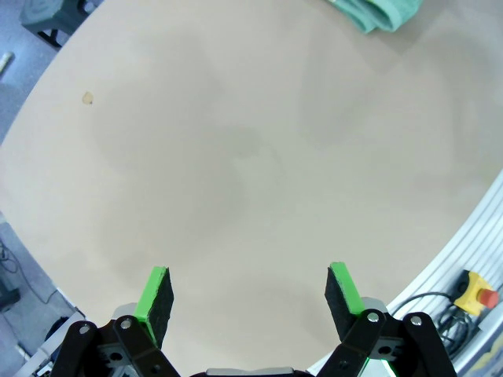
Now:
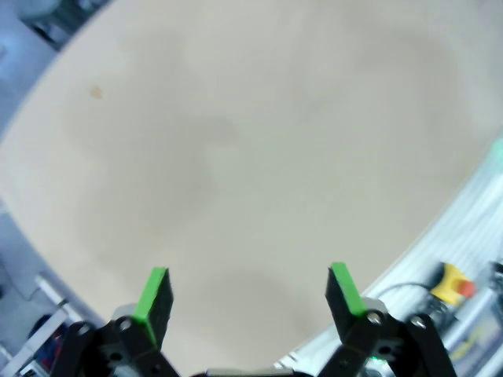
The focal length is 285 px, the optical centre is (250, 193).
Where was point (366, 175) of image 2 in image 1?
[385, 183]
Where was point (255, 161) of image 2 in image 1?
[257, 171]
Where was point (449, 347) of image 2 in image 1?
[471, 358]
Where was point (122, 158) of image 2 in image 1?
[115, 170]
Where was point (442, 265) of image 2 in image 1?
[466, 273]
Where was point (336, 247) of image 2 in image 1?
[351, 264]
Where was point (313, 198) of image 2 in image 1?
[325, 211]
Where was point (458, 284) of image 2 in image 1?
[482, 294]
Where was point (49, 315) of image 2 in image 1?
[66, 317]
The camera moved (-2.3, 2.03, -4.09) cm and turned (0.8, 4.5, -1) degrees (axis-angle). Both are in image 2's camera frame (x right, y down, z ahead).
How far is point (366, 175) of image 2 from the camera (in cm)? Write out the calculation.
Match in image 1: (385, 183)
Lens distortion: too large to triangulate
Estimated depth: about 38.0 cm
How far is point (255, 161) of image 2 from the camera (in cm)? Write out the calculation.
Match in image 1: (257, 171)
Lens distortion: small
With the camera's turn undone = (257, 171) rotated by (-0.8, -4.5, 1) degrees = (235, 175)
Parallax in x = 235 - 255 = -20 px
Pixels from centre = 235 - 250 = -15 px
Depth = (focal length * move right - pixels from centre * move ahead) / parallax = (285 * (-2.3) - (-15) * (-4.09)) / (-20) = (-655.5 - 61.35) / (-20) = -716.85 / (-20) = 35.8 cm
